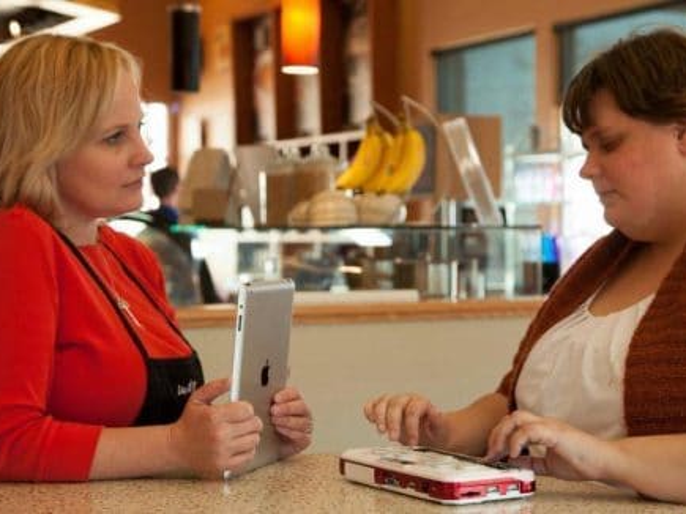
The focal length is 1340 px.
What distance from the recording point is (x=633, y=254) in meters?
2.08

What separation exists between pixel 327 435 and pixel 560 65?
242 inches

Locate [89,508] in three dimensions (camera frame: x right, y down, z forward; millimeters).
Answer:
(-291, 288, 1536)

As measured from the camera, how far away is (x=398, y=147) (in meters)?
4.32

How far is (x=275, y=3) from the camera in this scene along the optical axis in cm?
1198

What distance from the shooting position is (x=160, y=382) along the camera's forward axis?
1.83 m

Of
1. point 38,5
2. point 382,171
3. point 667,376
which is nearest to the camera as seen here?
point 667,376

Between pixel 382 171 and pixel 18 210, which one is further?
pixel 382 171

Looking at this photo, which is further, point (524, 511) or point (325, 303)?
point (325, 303)

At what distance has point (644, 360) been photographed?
1.79 meters

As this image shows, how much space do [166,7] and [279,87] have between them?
4.87 ft

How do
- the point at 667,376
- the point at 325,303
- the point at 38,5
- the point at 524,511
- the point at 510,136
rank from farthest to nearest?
the point at 510,136
the point at 38,5
the point at 325,303
the point at 667,376
the point at 524,511

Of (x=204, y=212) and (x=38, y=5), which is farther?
(x=38, y=5)

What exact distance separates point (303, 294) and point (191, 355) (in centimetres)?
168

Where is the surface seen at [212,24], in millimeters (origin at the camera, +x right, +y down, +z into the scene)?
(-1298, -2308, 13283)

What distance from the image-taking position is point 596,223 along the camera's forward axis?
8698 mm

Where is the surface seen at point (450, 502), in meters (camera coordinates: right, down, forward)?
(0.12, 0.28, 1.51)

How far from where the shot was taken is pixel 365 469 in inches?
65.2

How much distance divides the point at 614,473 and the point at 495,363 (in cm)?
207

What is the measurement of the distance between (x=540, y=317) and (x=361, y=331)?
55.1 inches

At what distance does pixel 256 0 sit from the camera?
40.4 ft

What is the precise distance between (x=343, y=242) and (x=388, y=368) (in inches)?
23.2

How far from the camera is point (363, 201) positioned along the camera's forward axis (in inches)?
162
